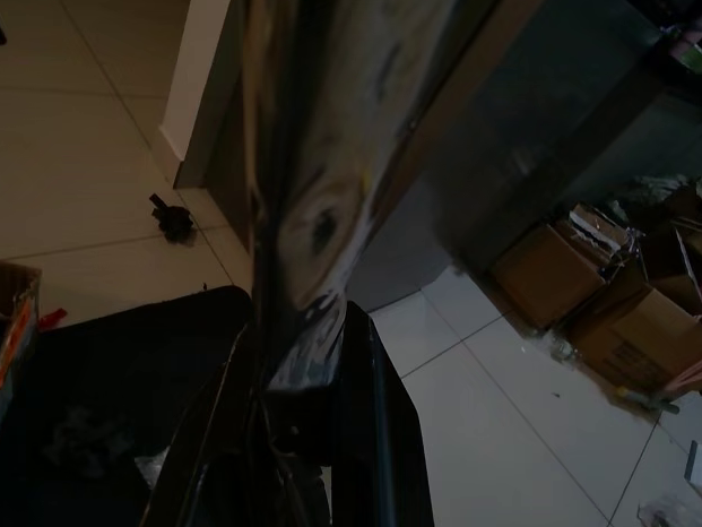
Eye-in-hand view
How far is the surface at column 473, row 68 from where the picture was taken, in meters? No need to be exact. Approximately 0.60 m.
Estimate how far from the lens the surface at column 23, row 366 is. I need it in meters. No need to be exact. Approximately 0.64 m.
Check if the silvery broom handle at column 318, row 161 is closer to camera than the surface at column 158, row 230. Yes.
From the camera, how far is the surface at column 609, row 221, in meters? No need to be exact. Approximately 1.34 m.
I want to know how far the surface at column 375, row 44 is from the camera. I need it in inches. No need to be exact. Approximately 2 in.
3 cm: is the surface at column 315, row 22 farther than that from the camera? Yes.
